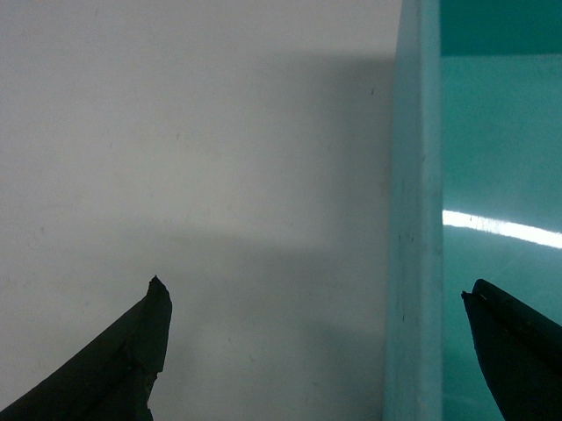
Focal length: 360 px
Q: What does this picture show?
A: It shows a close-up of a speckled greyish surface beside a teal object with a pale upright edge, with dark gripper fingertips at the bottom corners.
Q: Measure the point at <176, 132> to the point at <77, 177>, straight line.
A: Estimated: 55 millimeters.
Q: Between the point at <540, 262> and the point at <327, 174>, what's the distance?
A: It comes to 99 millimeters.
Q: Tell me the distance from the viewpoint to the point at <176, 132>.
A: 181 millimeters.
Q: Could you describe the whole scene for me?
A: Two dark gripper fingers reach in from the lower corners of a dim, slightly blurry close-up. On the left is a plain greyish surface with small specks and soft shadows, and on the right is a smooth teal area with a bright white streak of light. A paler teal vertical band runs between the two.
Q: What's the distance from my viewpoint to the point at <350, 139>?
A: Approximately 175 millimeters.
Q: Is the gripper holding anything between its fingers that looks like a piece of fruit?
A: No, there is no fruit between the fingers.
